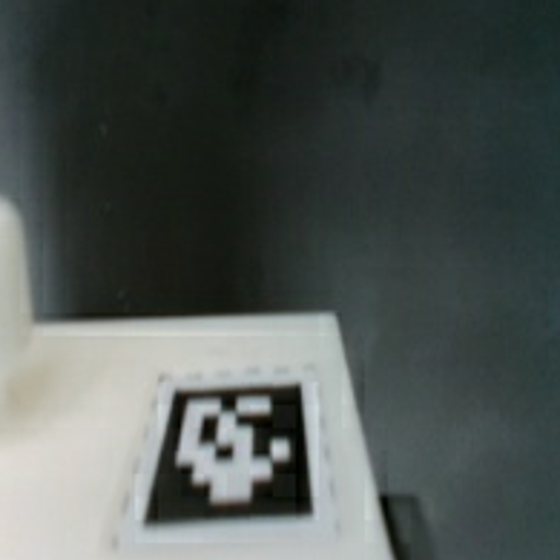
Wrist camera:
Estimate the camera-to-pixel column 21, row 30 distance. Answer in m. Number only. 0.124
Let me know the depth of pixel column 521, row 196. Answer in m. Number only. 0.136
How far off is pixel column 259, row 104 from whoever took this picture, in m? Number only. 0.129
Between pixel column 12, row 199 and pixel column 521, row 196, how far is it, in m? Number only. 0.149
